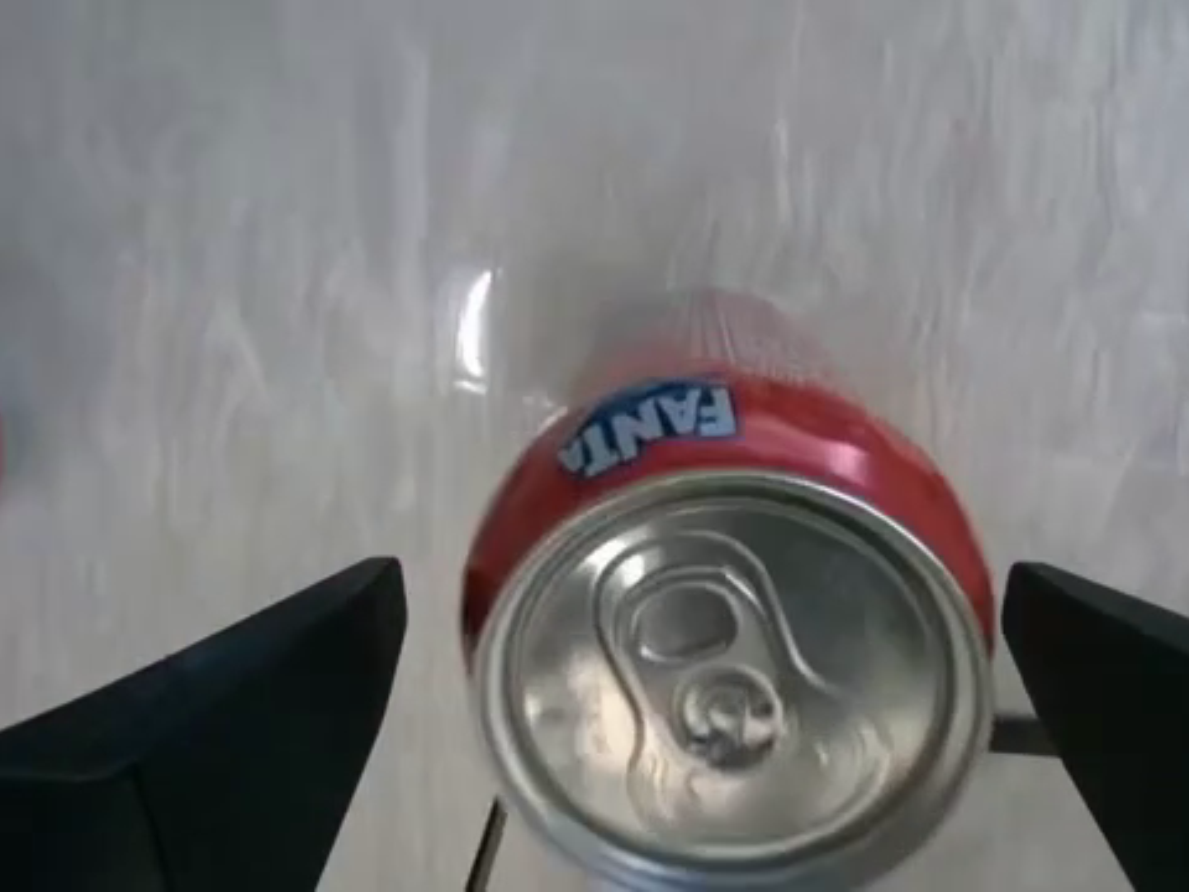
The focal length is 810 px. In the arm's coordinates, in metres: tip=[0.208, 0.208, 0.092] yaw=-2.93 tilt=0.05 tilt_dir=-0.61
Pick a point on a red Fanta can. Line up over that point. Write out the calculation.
Red Fanta can: at (727, 647)
Going straight down, the gripper lands at: (707, 594)
Offset right in the image ~ 0.002 m
Offset up in the image ~ 0.003 m
Image right, in the arm's axes = (cos(yaw), sin(yaw)) = (cos(-2.93), sin(-2.93)) = (-0.978, -0.210)
Image up, in the arm's axes = (-sin(yaw), cos(yaw)) = (0.210, -0.978)
Move = offset right * image right + offset up * image up = 0.002 * (-0.978, -0.210) + 0.003 * (0.210, -0.978) = (-0.001, -0.003) m
Target = tip + move = (0.208, 0.208) + (-0.001, -0.003) = (0.207, 0.205) m
Distance to move = sqrt((-0.001)**2 + (-0.003)**2) = 0.003 m
Lined up to begin with (within 0.02 m)? 0.003 < 0.02, so yes
